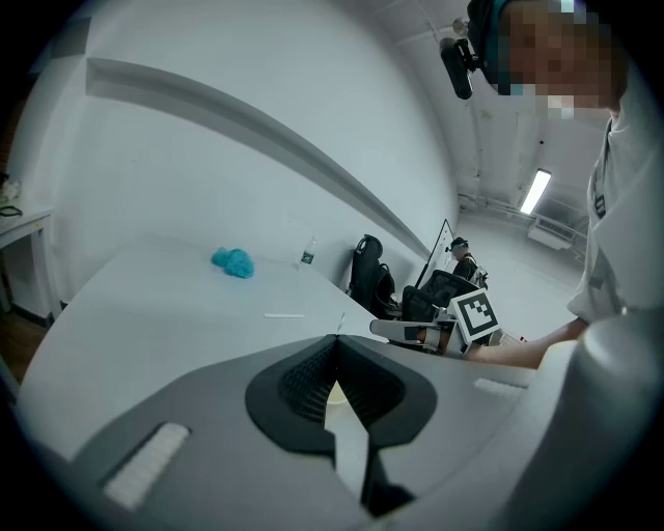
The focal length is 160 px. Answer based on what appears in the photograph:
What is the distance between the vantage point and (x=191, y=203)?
0.65 metres

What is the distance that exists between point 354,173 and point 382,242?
3.267ft

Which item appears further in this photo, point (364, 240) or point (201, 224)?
point (364, 240)

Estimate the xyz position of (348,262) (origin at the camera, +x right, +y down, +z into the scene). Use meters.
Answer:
(0.146, 0.001, 1.610)

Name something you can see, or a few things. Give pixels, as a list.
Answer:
- cup (335, 394)

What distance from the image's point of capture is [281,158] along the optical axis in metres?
0.85

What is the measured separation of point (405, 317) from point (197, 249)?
1.23 m

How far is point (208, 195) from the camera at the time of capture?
0.69 meters

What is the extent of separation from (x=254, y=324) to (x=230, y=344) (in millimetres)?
94

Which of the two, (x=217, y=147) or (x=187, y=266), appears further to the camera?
(x=217, y=147)

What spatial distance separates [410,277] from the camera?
9.521 feet

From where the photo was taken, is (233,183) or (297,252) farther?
(297,252)

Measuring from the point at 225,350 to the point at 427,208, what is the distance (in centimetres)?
259.7

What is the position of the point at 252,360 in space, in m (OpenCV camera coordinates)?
(-0.043, 0.052, 0.070)

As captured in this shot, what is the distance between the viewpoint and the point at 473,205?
3062 millimetres

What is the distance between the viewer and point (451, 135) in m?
1.63

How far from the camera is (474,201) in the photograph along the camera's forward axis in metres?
2.88

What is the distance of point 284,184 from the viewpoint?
3.068 feet
